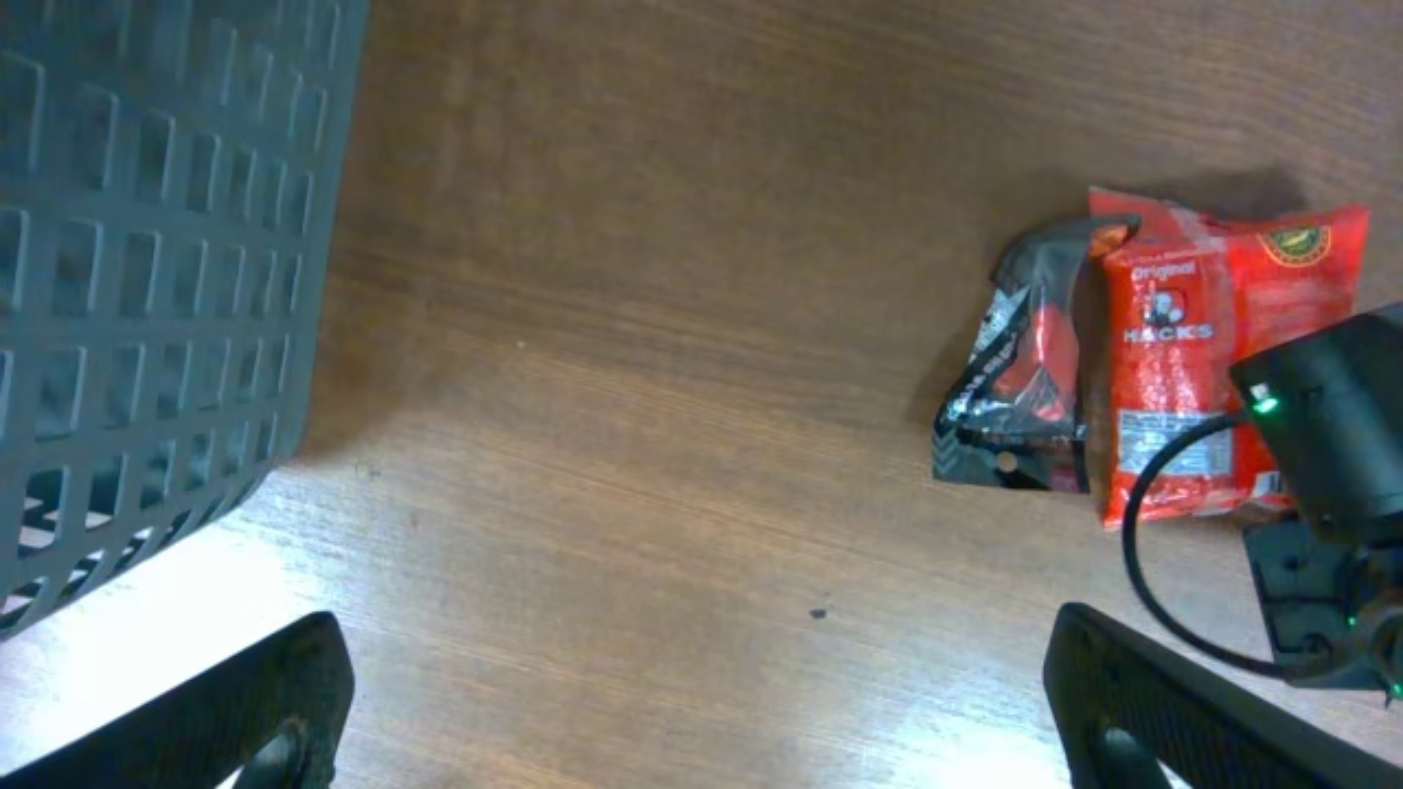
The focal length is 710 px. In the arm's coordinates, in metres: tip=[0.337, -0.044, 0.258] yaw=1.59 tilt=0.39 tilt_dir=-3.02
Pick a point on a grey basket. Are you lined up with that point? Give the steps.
Grey basket: at (178, 97)
Where the gripper would land: (724, 429)
Offset right in the image ≈ -0.174 m
Offset up in the image ≈ 0.118 m
Image right, in the arm's axes = (cos(yaw), sin(yaw)) = (cos(1.59), sin(1.59)) = (-0.019, 1.000)
Image up, in the arm's axes = (-sin(yaw), cos(yaw)) = (-1.000, -0.019)
Move = offset right · image right + offset up · image up = -0.174 · (-0.019, 1.000) + 0.118 · (-1.000, -0.019) = (-0.115, -0.176) m
Target = tip + move = (0.337, -0.044) + (-0.115, -0.176) = (0.222, -0.220) m
Distance to move = √((-0.115)² + (-0.176)²) = 0.210 m
Lined up (within 0.02 m)? 0.210 ≥ 0.02, so no
